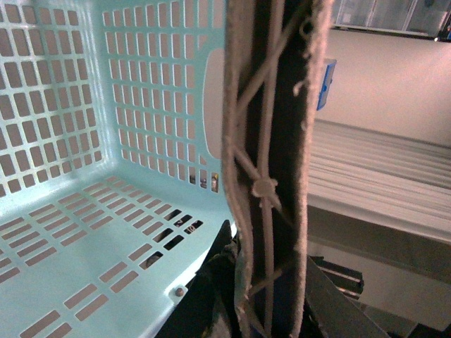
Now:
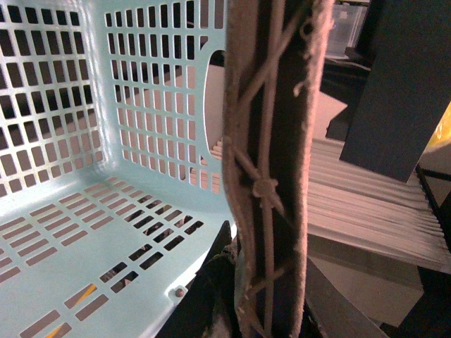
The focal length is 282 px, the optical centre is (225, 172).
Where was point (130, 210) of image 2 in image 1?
[129, 210]
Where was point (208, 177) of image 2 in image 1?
[208, 176]
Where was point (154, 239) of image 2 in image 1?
[154, 239]
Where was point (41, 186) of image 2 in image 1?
[40, 186]
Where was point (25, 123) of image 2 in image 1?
[23, 123]
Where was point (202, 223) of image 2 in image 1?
[202, 222]
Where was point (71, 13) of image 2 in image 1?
[69, 12]
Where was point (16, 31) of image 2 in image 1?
[14, 30]
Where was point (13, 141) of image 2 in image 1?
[11, 142]
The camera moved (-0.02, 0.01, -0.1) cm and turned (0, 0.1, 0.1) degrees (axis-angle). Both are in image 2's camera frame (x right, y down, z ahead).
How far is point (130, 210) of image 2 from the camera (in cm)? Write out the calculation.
Same point in image 1: (129, 210)
Lens distortion: small
Corrected for the turn = (129, 210) rotated by (0, -0.1, -0.1) degrees = (129, 210)
Parallax in x = 129 − 130 = -1 px, too small to triangulate
Depth by eye ≈ 31.4 cm
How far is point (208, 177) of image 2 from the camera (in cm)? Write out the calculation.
Same point in image 1: (208, 176)
Lens distortion: small
Corrected for the turn = (208, 176) rotated by (0, -0.1, -0.1) degrees = (208, 176)
Parallax in y = 176 − 177 = -1 px, too small to triangulate
Depth by eye ≈ 29.9 cm
